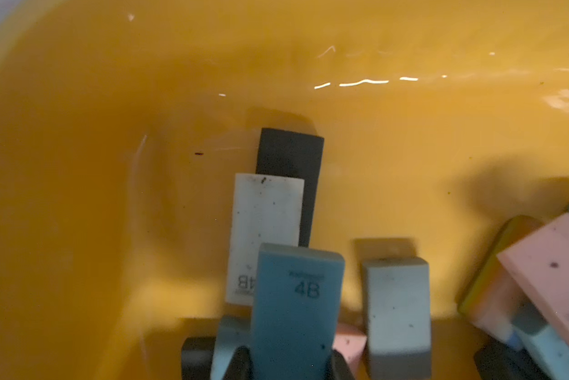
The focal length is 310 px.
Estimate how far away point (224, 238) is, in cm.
12.7
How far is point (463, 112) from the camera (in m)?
0.12
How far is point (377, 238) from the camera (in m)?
0.13
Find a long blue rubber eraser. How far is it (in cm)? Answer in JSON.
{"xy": [295, 311], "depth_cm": 8.1}
